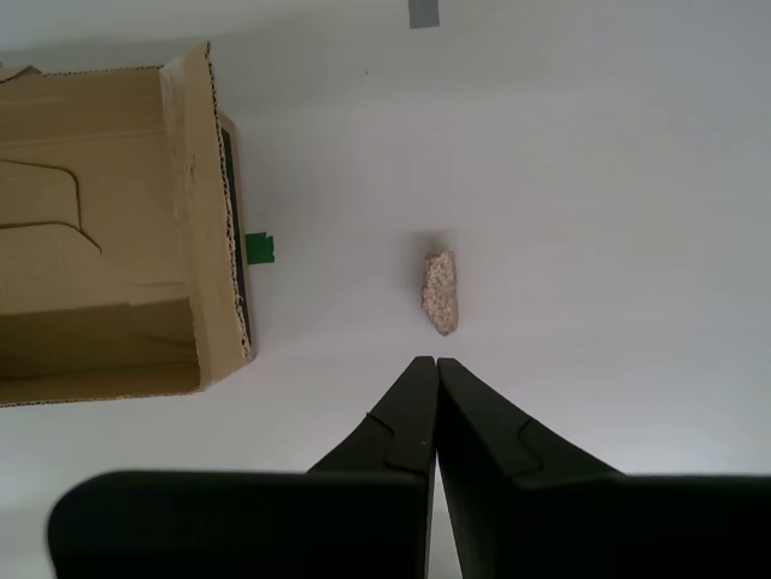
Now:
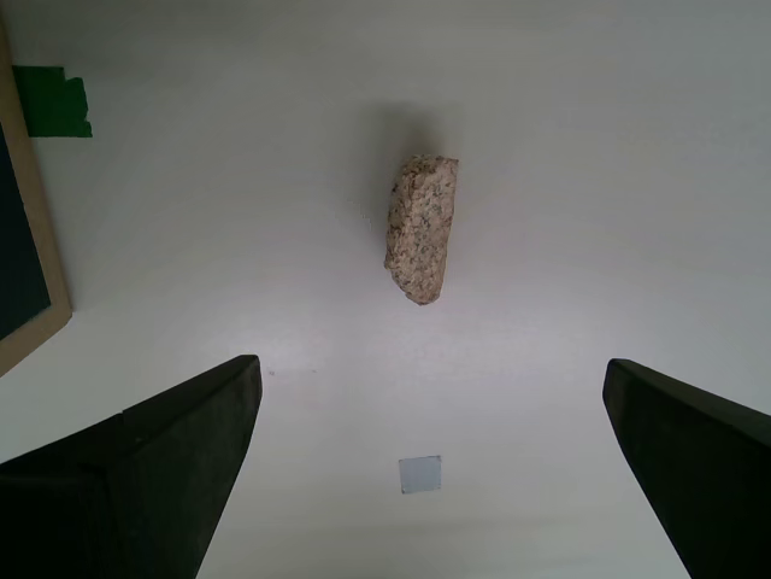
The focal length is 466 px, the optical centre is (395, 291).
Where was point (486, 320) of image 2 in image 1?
[489, 346]
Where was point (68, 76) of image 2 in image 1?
[267, 236]
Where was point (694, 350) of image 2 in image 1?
[637, 359]
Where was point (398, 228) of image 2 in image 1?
[425, 286]
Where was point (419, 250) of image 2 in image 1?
[438, 297]
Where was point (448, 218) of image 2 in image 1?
[453, 281]
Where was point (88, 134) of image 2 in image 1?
[273, 261]
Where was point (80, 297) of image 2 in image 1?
[261, 345]
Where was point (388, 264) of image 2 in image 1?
[422, 305]
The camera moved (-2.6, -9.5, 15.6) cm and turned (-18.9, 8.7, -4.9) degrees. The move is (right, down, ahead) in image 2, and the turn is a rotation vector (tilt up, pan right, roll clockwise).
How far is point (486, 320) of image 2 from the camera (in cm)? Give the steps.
Match in image 1: (489, 346)
Lens distortion: small
Corrected for the turn = (489, 346) rotated by (18.9, -8.7, 4.9) degrees = (419, 196)
Parallax in y = 196 - 320 = -124 px
Pixels from centre = 196 - 291 = -95 px
Depth = (focal length * move down - pixels from centre * move ahead) / parallax = (466 * (-9.5) - (-95) * 15.6) / (-124) = (-4427 - (-1482)) / (-124) = -2945 / (-124) = 23.8 cm
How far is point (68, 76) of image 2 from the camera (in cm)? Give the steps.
Match in image 1: (267, 236)
Lens distortion: too large to triangulate
Estimated depth ≈ 18.0 cm
